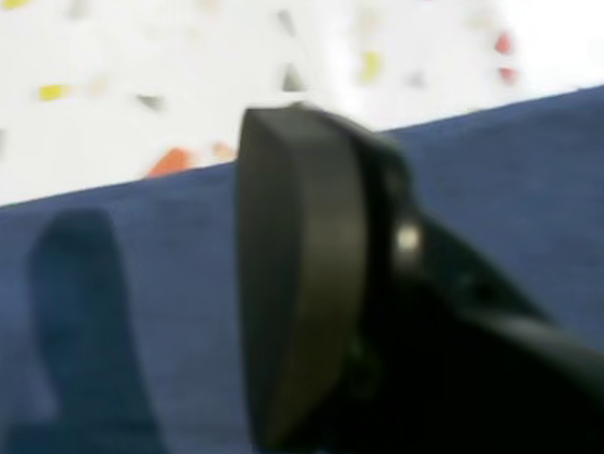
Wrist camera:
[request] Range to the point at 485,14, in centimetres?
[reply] 25.1 centimetres
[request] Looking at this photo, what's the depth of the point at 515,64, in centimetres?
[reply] 24.8 centimetres
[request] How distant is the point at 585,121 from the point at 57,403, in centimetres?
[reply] 16.1 centimetres
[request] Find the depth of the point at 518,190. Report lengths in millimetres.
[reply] 231 millimetres
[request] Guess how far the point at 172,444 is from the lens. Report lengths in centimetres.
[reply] 18.5 centimetres
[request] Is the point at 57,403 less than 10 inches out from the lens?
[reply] yes
